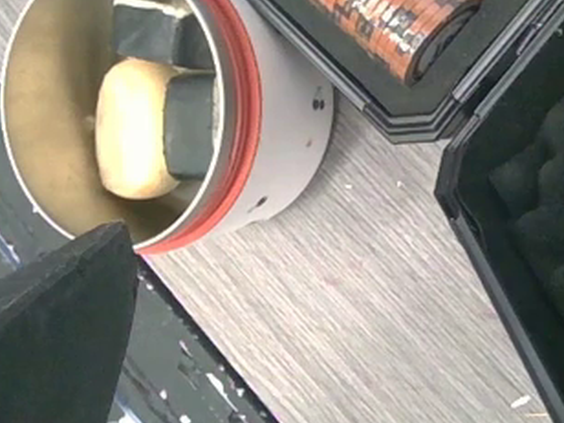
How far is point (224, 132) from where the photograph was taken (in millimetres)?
273

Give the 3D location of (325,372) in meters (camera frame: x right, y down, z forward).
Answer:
(0.020, 0.071, 0.358)

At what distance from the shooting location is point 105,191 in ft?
1.147

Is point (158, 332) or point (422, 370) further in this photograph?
point (158, 332)

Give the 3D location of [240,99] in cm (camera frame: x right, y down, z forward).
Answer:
(-1.4, -3.9, 27.7)

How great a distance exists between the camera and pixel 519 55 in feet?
0.782

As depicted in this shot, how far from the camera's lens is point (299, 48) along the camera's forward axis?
282mm

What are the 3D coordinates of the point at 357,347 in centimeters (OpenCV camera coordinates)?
(3.4, 5.8, 34.7)

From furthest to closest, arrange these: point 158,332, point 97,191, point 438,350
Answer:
point 158,332 → point 97,191 → point 438,350

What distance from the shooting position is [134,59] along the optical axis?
0.325m

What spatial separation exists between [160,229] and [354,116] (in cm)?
9.2

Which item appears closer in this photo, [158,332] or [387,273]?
[387,273]

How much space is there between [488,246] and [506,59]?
63 mm

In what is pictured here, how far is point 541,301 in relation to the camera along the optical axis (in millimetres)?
213

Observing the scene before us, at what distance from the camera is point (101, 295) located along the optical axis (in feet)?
0.442

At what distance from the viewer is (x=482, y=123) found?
245mm

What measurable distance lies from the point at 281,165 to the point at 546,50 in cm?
11.4

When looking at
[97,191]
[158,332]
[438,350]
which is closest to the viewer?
[438,350]

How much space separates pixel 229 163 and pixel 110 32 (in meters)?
0.088

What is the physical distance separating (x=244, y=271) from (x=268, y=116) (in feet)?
0.354

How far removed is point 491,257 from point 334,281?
0.442ft

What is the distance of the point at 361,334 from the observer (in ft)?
1.134

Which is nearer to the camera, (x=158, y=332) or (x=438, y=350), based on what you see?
(x=438, y=350)
